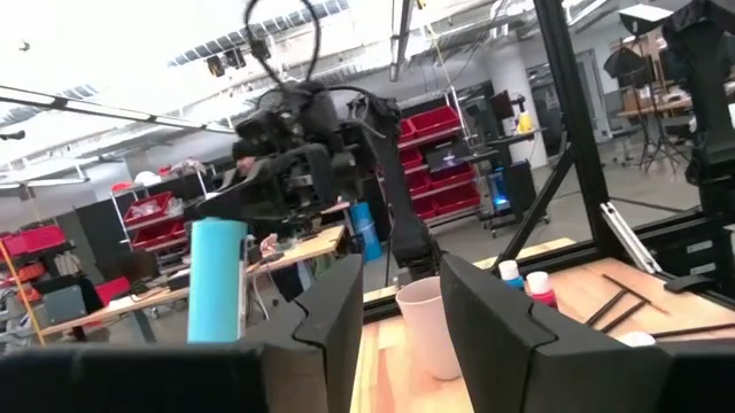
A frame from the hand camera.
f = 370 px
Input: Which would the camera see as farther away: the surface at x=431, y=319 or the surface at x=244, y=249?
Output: surface at x=431, y=319
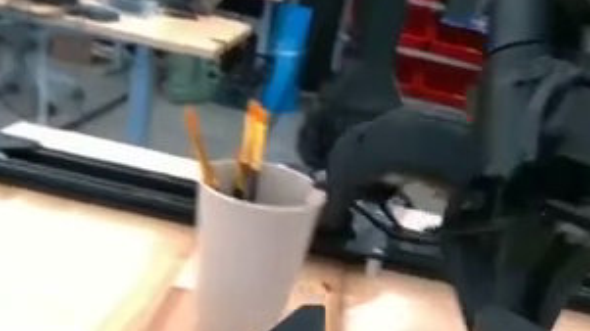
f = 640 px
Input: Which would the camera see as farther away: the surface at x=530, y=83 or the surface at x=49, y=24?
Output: surface at x=49, y=24
